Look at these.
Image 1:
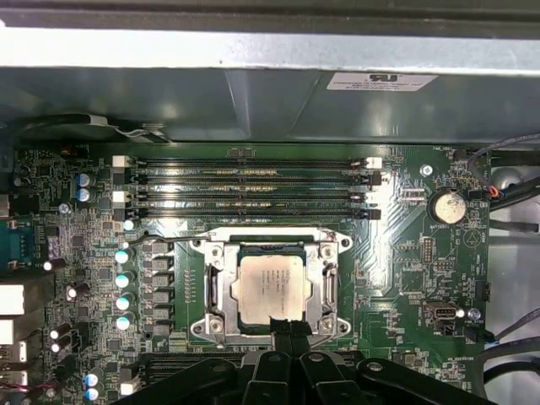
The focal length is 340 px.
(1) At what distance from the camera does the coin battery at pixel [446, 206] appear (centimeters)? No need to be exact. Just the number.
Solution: 21
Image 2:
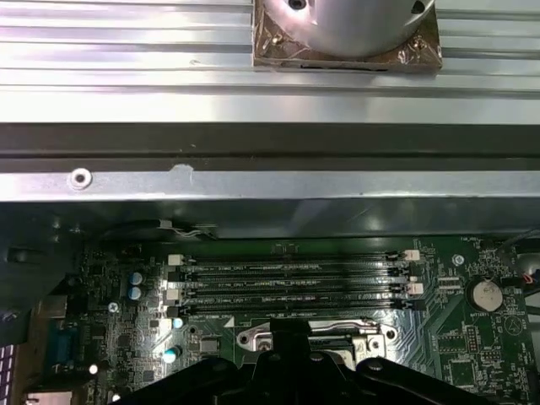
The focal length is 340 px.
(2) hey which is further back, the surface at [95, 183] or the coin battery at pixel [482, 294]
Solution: coin battery at pixel [482, 294]
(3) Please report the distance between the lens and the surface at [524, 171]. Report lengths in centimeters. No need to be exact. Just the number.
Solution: 8
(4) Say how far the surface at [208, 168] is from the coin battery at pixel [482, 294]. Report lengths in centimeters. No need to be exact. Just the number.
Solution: 22
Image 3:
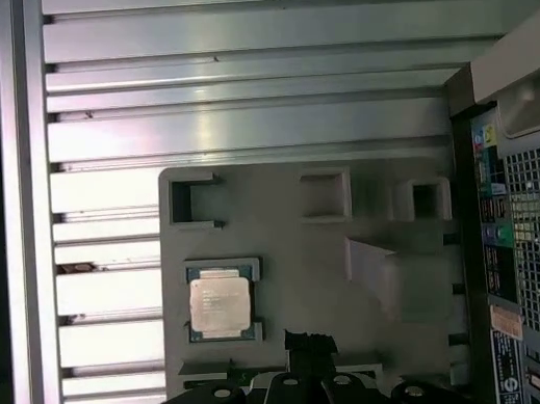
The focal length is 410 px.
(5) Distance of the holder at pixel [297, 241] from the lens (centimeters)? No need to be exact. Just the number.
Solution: 32
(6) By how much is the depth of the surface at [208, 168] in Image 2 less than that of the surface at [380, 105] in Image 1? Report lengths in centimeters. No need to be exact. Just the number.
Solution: 5
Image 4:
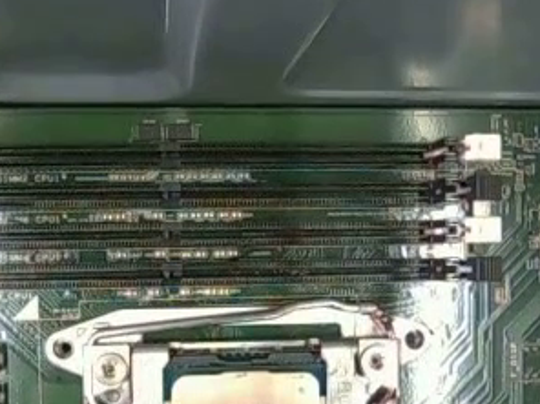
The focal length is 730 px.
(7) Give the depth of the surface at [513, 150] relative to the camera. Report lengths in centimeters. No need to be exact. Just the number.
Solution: 21
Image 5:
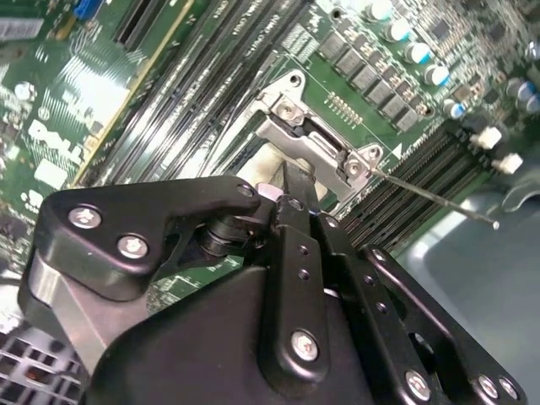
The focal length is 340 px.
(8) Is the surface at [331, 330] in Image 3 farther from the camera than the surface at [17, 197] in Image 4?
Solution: Yes.
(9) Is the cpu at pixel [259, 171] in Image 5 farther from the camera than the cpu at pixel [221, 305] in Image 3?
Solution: No.
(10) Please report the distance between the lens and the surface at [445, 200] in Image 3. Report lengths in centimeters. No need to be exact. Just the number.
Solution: 28
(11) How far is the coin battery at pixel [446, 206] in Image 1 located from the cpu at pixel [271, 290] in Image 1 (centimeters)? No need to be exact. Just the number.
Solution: 12
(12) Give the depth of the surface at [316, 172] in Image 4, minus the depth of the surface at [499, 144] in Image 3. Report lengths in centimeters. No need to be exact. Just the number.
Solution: -7
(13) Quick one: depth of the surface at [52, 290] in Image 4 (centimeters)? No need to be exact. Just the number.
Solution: 19
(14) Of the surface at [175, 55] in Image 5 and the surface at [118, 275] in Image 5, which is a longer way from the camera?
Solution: surface at [175, 55] in Image 5
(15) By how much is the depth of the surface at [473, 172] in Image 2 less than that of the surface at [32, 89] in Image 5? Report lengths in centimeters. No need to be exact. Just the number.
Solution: 7
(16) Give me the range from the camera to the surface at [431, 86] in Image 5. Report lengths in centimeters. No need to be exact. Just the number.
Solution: 16
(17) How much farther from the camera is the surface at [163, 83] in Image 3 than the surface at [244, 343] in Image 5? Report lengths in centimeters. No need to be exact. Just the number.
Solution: 26
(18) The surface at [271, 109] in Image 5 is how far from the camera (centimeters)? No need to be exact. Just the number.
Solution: 16
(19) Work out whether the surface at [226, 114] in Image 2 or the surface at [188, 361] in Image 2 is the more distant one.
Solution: surface at [226, 114] in Image 2
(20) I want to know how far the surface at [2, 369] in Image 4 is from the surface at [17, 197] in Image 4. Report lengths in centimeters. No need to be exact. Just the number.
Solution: 5
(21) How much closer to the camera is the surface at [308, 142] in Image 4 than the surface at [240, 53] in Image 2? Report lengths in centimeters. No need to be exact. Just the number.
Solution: 9
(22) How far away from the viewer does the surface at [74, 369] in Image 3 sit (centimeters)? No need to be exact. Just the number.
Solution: 32
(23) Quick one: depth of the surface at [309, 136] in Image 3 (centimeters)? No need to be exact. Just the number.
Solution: 32
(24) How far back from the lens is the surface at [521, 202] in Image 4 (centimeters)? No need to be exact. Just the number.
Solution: 21
